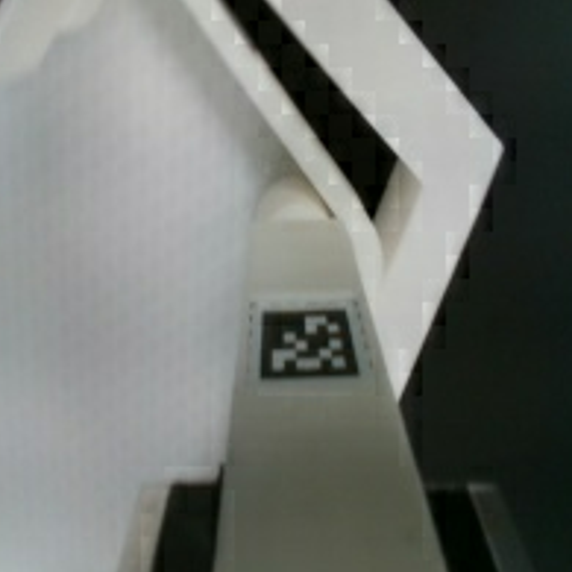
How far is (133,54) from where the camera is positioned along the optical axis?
17.4 centimetres

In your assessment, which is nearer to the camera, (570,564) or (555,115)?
(555,115)

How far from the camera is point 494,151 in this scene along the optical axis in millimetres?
161

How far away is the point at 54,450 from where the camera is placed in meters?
0.20

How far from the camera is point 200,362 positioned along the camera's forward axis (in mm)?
199

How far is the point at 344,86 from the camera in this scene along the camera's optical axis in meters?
0.15

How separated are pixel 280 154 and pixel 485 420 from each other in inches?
4.63

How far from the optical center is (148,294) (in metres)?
0.19

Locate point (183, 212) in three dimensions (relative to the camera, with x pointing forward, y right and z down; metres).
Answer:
(0.187, -0.041, -0.017)

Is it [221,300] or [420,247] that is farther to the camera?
[221,300]

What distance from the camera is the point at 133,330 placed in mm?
195

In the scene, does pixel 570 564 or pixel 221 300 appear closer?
pixel 221 300

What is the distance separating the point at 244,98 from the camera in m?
0.18

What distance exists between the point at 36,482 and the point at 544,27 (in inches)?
9.40

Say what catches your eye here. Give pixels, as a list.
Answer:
- tagged leg (321, 391)

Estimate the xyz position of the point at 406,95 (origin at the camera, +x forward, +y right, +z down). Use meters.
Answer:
(0.155, 0.040, -0.036)

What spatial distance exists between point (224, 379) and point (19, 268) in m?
0.09
